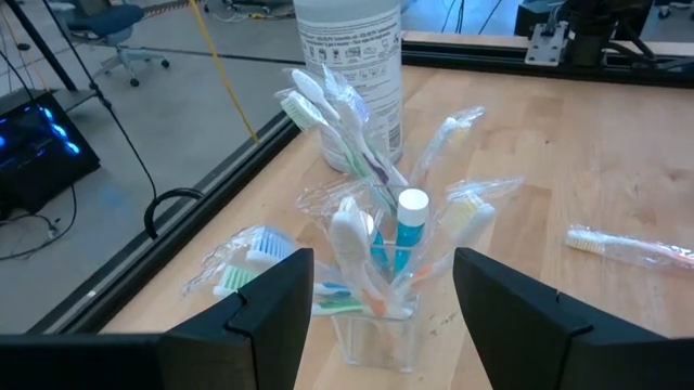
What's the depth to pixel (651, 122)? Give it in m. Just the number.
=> 0.448
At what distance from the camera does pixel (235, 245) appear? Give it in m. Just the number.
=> 0.130
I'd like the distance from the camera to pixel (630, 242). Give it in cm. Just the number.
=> 31.3
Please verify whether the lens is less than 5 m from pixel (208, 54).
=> yes
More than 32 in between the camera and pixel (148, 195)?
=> yes
